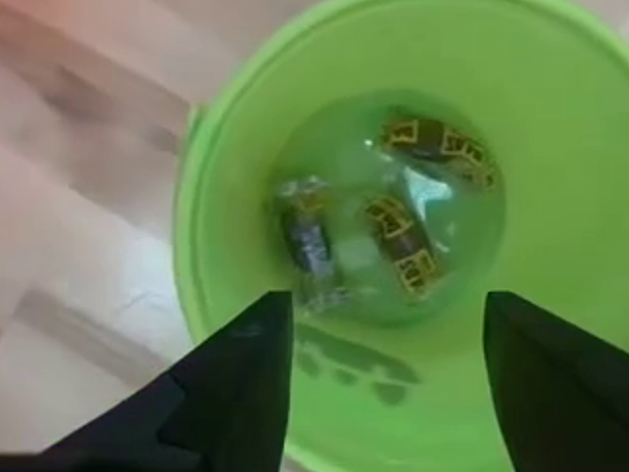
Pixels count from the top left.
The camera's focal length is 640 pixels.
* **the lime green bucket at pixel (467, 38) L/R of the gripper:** right
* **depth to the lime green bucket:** 8 inches
